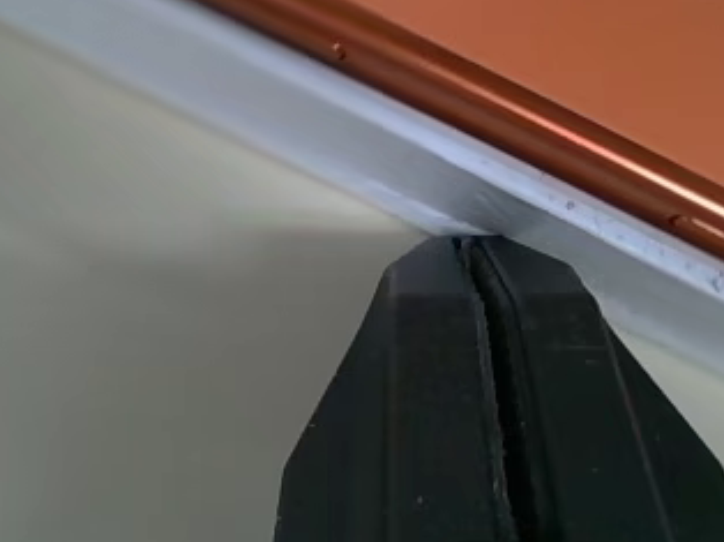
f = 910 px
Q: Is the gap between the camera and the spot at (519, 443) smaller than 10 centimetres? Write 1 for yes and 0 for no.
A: 1
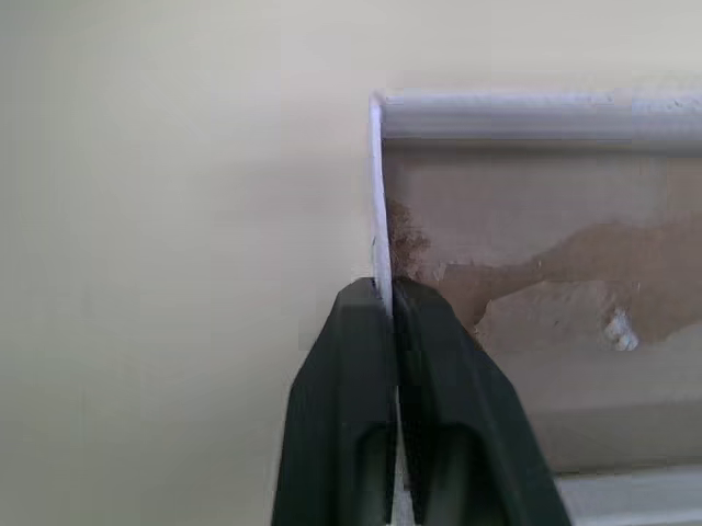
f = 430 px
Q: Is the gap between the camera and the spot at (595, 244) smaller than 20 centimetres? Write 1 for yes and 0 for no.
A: 1
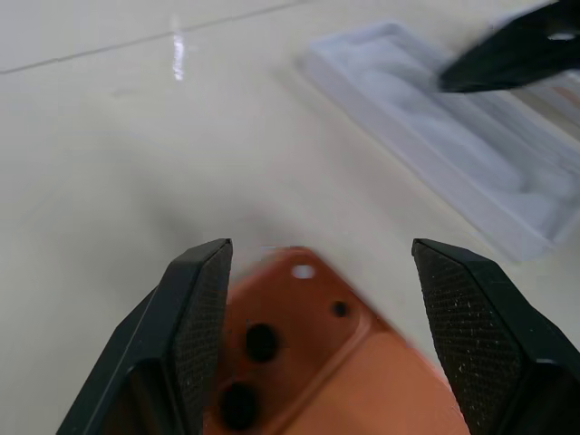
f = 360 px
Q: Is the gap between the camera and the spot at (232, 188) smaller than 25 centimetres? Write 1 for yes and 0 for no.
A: 1
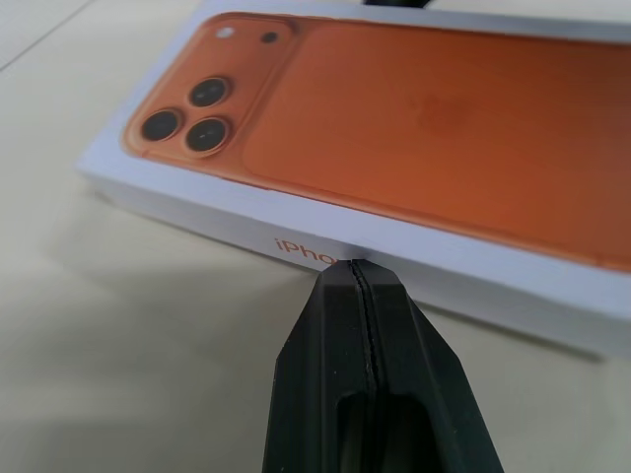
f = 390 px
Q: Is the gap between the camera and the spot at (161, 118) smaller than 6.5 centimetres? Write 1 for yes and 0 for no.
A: 0
